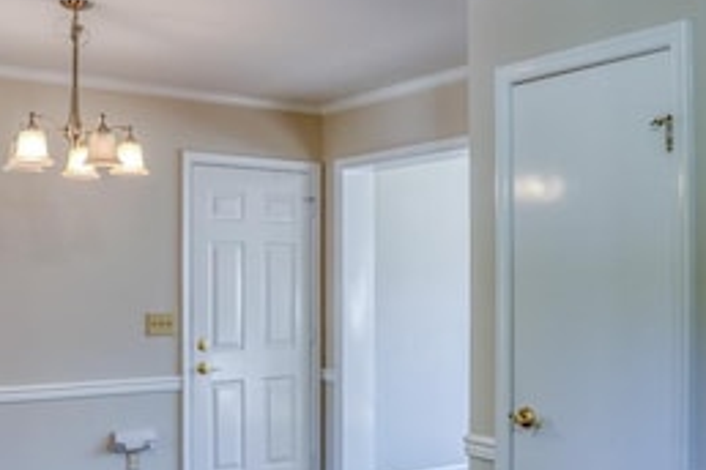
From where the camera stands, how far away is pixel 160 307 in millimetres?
5074

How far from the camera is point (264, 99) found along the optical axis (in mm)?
5489

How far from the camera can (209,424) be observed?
5199 millimetres

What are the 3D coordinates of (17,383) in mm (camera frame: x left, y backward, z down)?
(1765, -4542, 785)

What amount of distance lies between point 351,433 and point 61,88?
2.71m

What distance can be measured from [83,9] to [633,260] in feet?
7.66

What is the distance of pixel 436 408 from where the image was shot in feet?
20.8

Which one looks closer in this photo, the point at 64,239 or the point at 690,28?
the point at 690,28

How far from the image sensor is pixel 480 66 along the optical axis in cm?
334

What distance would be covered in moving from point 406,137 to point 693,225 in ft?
8.57

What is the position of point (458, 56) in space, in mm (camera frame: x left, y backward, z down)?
(-514, -4503, -884)

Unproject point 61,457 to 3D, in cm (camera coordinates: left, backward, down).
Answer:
(157, -465, 120)

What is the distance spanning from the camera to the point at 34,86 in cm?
470

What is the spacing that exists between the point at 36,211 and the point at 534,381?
113 inches

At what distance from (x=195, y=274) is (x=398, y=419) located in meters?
1.87

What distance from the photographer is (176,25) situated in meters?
3.87

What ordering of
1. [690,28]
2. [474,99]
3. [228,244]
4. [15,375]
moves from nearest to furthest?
[690,28] → [474,99] → [15,375] → [228,244]

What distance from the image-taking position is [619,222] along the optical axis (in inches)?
112

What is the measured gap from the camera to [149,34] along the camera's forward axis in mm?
3989

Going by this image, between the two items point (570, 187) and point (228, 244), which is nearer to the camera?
point (570, 187)

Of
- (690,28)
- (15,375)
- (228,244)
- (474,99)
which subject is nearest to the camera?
(690,28)

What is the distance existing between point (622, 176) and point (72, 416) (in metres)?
3.23
